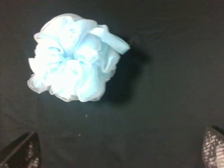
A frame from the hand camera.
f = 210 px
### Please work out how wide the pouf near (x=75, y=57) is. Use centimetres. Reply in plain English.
roughly 13.5 centimeters

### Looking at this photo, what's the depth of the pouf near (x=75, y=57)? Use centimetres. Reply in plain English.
It's 32.2 centimeters away.

